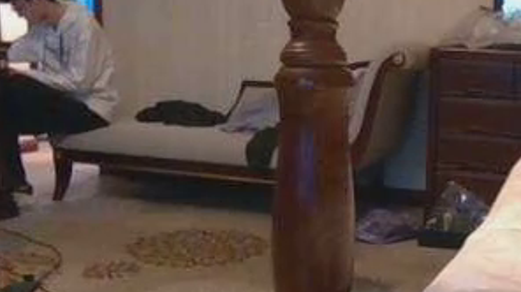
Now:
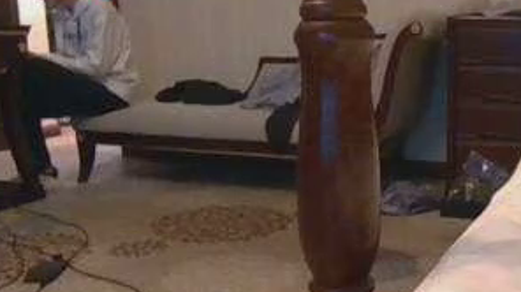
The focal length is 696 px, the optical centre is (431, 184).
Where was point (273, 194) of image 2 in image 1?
[252, 218]
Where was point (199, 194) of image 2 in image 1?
[176, 216]
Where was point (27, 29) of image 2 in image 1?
[8, 45]
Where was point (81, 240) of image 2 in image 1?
[54, 260]
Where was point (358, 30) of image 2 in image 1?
[337, 78]
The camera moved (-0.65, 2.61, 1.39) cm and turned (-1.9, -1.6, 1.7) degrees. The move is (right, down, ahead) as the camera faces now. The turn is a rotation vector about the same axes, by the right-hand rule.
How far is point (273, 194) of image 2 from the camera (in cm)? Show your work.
Match in image 1: (252, 218)
Lens distortion: small
Corrected for the turn = (252, 218) rotated by (1.9, 1.6, -1.7) degrees = (274, 200)
Disparity in y = 200 - 194 = 6 px, too small to triangulate
Depth ≈ 341.5 cm
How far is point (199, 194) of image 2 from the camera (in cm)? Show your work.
Match in image 1: (176, 216)
Lens distortion: small
Corrected for the turn = (176, 216) rotated by (1.9, 1.6, -1.7) degrees = (199, 200)
Disparity in y = 200 - 194 = 6 px, too small to triangulate
Depth ≈ 338.3 cm
